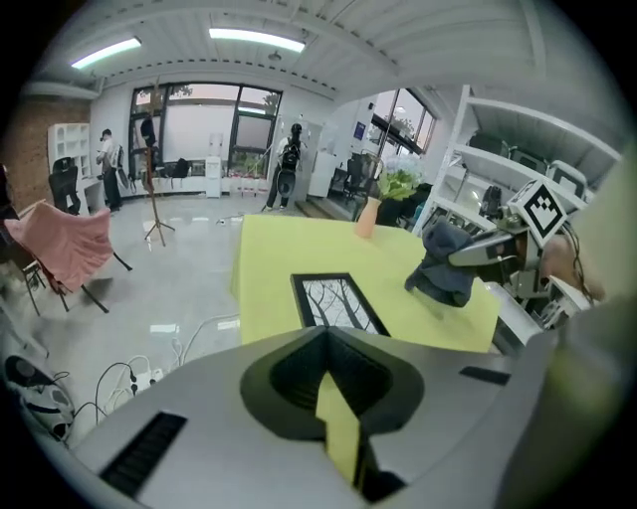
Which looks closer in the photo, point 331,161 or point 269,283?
point 269,283

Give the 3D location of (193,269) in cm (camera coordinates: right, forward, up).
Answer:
(-119.3, 114.9, -14.4)

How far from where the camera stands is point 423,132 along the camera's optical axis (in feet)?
14.607

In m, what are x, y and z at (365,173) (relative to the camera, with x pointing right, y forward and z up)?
(1.355, 4.217, 2.510)

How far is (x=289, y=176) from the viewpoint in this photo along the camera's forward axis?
2354 millimetres

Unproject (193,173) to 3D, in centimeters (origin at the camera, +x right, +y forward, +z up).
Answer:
(-300.8, 264.0, 191.0)

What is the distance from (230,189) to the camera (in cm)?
294.3

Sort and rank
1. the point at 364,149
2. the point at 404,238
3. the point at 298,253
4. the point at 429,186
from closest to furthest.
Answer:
the point at 298,253, the point at 404,238, the point at 429,186, the point at 364,149

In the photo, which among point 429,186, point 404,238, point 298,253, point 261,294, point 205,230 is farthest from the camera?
point 429,186

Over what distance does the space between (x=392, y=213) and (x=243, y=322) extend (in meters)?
1.938

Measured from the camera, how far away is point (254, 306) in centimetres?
19.5

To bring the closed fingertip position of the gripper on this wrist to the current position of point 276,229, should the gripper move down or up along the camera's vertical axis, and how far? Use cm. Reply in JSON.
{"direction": "up", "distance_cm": 12.5}

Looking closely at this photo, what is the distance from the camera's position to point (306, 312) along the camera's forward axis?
200 mm

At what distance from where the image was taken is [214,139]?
2.153 meters

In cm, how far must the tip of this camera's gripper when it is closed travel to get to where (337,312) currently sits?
10.9

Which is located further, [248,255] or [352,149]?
[352,149]

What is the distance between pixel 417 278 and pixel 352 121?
464.1cm

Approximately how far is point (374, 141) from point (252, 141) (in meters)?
3.607

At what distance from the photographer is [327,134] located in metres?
2.981

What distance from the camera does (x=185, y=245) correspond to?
1.364 m

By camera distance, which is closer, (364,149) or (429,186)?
(429,186)

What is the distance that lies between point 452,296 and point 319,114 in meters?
4.302

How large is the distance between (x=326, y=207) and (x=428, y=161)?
5.994 meters

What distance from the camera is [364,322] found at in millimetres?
207

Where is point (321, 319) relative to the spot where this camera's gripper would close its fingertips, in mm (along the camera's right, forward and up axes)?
(-8, 86, -36)

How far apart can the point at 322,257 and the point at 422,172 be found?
1.184 feet

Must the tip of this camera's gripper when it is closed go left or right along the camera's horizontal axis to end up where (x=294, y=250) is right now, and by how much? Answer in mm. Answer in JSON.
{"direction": "left", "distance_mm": 72}
